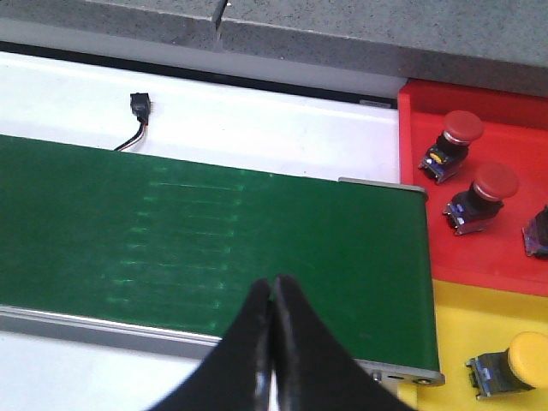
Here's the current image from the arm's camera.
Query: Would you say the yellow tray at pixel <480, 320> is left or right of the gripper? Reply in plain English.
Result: I'd say right.
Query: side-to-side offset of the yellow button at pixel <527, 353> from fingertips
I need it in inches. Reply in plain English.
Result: 6.7 inches right.
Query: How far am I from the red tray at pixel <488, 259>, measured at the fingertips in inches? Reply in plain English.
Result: About 14.1 inches straight-line.
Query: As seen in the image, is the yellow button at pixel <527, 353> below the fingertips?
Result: Yes.
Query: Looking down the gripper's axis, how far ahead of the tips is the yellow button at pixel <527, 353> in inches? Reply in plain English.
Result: I'd say 5.3 inches.
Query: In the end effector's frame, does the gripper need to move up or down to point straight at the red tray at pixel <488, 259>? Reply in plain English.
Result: It's down.
